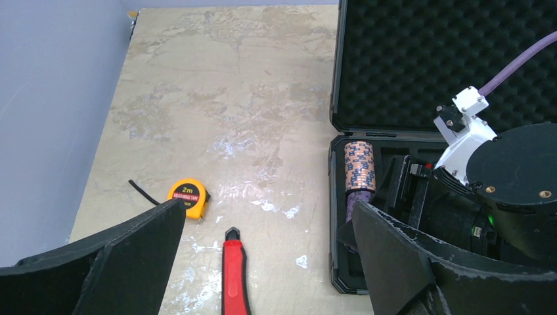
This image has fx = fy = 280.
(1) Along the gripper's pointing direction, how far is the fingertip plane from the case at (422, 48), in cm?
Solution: about 28.8 cm
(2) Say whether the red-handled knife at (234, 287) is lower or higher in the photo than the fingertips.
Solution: lower
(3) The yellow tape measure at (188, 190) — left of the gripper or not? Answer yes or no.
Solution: yes
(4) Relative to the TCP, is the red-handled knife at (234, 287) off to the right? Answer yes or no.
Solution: no
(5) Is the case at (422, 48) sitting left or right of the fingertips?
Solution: right
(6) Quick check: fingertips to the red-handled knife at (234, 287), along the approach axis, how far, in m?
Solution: about 0.038 m
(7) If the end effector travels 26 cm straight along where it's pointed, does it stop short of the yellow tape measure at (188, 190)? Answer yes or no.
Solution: no
